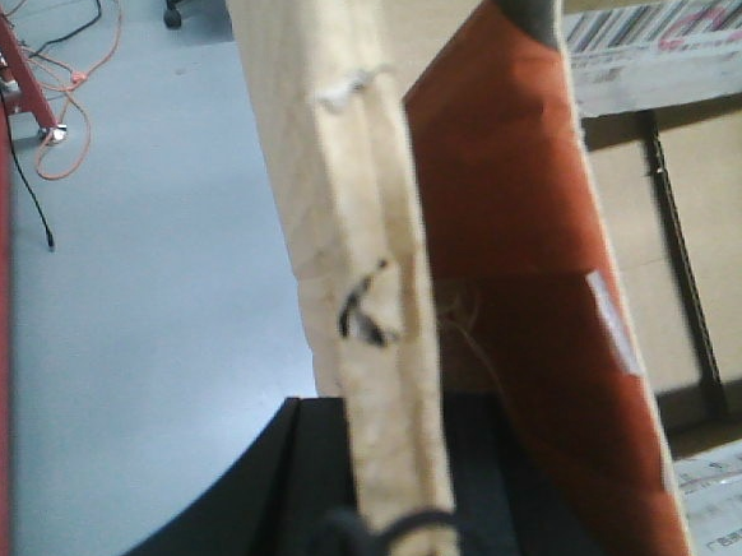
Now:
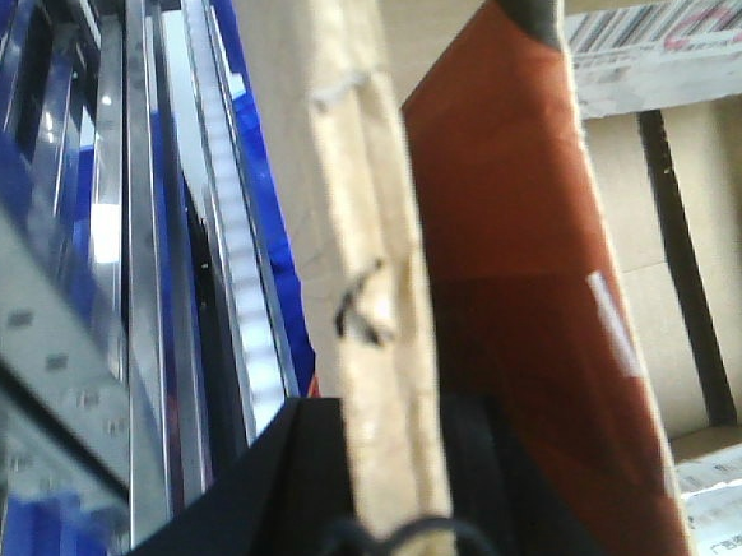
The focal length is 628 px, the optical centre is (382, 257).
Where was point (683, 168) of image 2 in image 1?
[676, 168]
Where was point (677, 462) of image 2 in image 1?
[674, 459]
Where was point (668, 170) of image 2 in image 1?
[661, 169]
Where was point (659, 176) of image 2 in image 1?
[652, 175]
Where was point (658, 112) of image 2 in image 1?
[651, 112]
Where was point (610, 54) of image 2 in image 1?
[605, 53]
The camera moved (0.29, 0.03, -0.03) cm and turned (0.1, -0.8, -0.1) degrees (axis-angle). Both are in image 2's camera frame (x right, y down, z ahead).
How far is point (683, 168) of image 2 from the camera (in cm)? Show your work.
In image 1: (676, 168)
Lens distortion: small
Corrected for the turn = (676, 168) rotated by (-0.1, 0.8, 0.1) degrees = (687, 169)
Shift in x = 687 - 683 = 4 px, too small to triangulate
Depth ≈ 29.3 cm
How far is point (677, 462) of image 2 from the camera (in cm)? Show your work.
In image 1: (674, 459)
Lens distortion: small
Corrected for the turn = (674, 459) rotated by (-0.1, 0.8, 0.1) degrees = (685, 462)
Shift in x = 685 - 677 = 8 px, too small to triangulate
Depth ≈ 25.5 cm
